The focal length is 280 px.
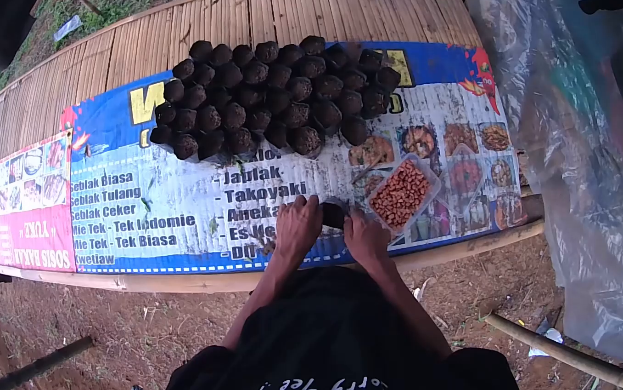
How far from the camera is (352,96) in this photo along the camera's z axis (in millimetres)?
611

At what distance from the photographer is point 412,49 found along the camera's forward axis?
69.2 centimetres

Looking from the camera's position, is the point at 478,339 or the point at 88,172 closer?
the point at 88,172

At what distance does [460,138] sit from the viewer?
676 millimetres

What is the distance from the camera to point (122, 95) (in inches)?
26.29

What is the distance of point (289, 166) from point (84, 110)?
714mm

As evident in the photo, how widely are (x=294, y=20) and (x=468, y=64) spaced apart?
0.537 metres

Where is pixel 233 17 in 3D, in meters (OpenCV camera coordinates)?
(-0.225, -0.523, 0.689)

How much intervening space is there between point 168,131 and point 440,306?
157.8cm

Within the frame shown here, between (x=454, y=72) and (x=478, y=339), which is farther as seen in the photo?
(x=478, y=339)

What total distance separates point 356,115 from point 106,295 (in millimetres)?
1844

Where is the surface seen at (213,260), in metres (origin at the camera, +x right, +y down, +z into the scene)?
(-0.237, 0.161, 0.643)

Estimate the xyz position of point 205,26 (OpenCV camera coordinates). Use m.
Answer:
(-0.312, -0.499, 0.686)

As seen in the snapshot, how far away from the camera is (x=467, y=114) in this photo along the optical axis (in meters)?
0.682

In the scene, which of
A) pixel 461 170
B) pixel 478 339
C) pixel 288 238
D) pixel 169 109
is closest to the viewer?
pixel 288 238

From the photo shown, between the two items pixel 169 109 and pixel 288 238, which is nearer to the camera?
pixel 288 238

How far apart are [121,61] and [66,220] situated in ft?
1.786

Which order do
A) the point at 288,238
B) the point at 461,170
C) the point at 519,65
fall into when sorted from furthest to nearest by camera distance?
the point at 519,65 > the point at 461,170 > the point at 288,238

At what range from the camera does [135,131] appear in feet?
2.187

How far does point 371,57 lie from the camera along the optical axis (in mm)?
630

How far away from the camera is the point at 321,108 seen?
23.88 inches

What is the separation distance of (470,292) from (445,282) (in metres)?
0.204

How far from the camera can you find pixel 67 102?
66.4cm
